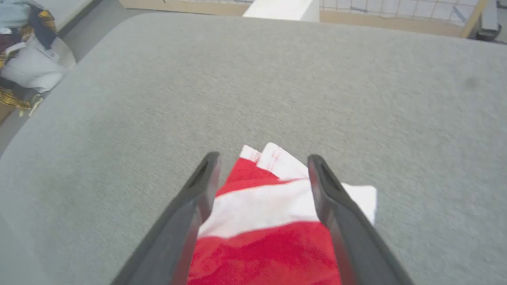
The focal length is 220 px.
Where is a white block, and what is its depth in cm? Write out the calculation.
Location: (286, 4)
Edge pixels: (253, 2), (319, 5)
Size in pixels = sqrt((319 - 253)**2 + (5 - 2)**2) = 66 px
Physical size ~ 23.7 cm
Distance from the camera = focal length * physical size / size in pixels = 220 * 23.7 / 66 = 79.0 cm
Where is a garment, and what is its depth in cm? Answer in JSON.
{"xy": [264, 255], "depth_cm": 18.1}
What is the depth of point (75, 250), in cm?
25.9
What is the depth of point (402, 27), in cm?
70.2
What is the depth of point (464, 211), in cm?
16.9
